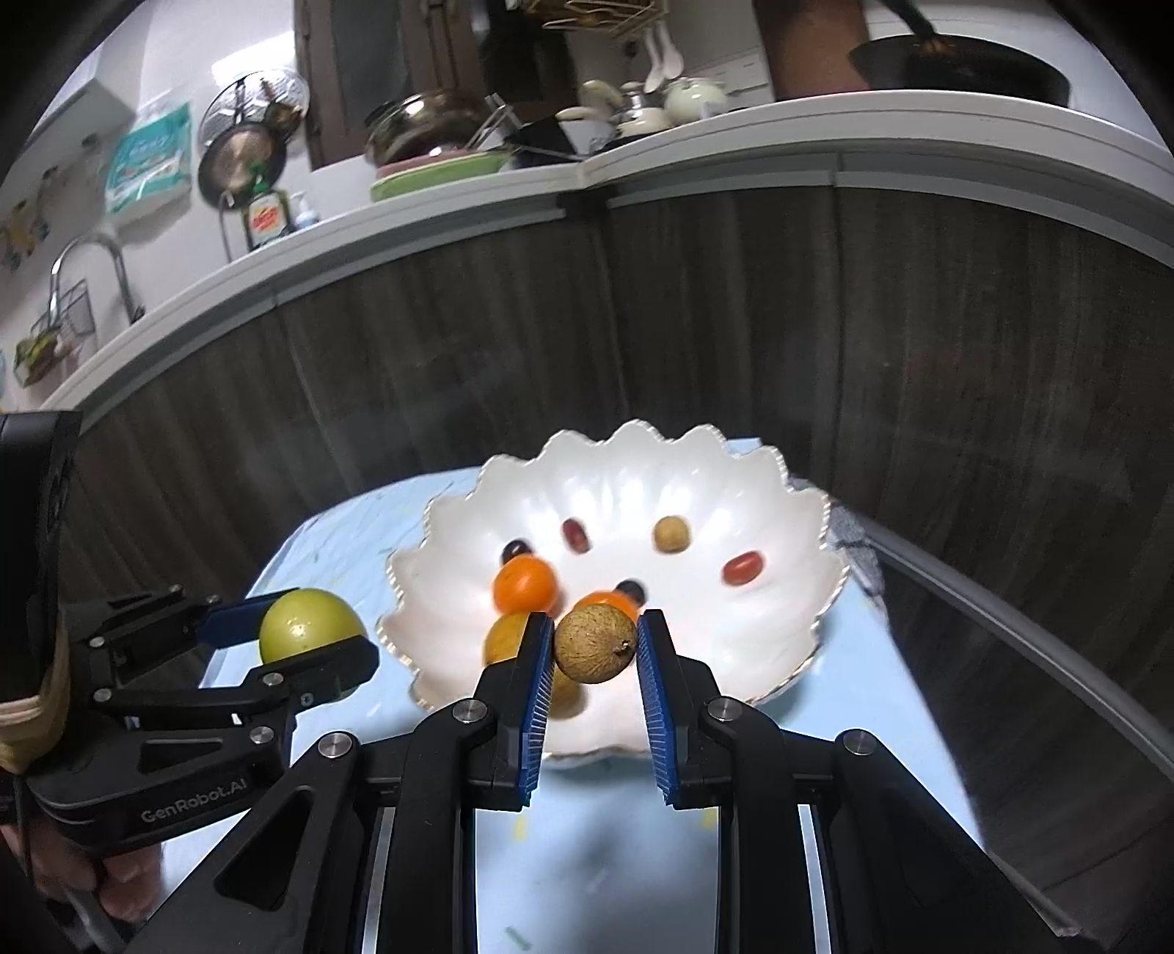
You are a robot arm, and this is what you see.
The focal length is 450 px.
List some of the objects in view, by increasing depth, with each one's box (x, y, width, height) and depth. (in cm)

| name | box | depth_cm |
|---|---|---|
| orange fruit | [492, 554, 66, 60] | 28.5 |
| white scalloped bowl | [378, 420, 469, 342] | 29.1 |
| dark blueberry | [614, 579, 32, 28] | 29.7 |
| green dish soap bottle | [245, 163, 49, 88] | 61.2 |
| green plate | [370, 151, 139, 50] | 65.8 |

